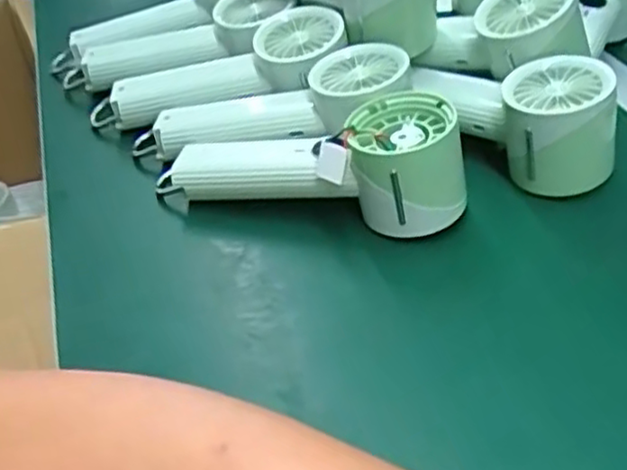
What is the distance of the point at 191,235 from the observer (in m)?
0.448

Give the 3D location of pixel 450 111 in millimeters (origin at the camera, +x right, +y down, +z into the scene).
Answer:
(77, -69, 391)

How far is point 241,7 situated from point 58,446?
0.384m

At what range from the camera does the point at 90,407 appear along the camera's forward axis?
9.72 inches

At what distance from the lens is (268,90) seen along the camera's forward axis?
1.566ft

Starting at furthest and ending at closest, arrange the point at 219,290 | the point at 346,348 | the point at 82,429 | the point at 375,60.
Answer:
the point at 375,60 → the point at 219,290 → the point at 346,348 → the point at 82,429

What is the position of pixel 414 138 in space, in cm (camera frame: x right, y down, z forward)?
(5.7, -5.5, 39.7)

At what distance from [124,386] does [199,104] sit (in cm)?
26.2

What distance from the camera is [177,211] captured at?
0.457 metres

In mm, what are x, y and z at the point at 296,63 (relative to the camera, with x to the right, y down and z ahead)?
(-11, -112, 459)

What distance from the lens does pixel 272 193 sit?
0.430 m

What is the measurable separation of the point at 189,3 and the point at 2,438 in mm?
434

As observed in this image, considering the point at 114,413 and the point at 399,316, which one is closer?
the point at 114,413

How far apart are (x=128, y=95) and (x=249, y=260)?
0.188 meters

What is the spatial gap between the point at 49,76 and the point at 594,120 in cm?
44.3

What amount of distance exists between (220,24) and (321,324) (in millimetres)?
257

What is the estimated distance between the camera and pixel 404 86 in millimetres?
415

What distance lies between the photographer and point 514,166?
0.421 metres

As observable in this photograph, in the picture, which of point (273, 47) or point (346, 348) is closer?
point (346, 348)

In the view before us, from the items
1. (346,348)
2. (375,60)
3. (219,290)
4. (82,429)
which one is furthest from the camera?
(375,60)

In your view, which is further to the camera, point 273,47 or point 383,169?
point 273,47

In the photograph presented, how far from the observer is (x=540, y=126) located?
0.394 metres

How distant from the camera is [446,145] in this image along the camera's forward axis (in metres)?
0.372
